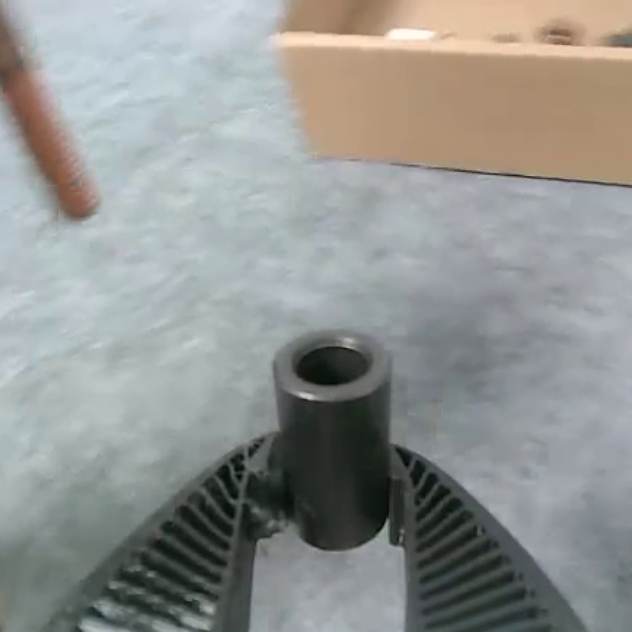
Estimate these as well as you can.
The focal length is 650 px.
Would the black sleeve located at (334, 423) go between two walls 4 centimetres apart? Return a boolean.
true
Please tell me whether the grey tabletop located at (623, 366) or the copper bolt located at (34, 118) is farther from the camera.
the grey tabletop
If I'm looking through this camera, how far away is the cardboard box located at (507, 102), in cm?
29.2 centimetres
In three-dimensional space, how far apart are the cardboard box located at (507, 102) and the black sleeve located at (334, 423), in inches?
9.0 inches
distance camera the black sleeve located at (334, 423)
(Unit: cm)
11.0 centimetres
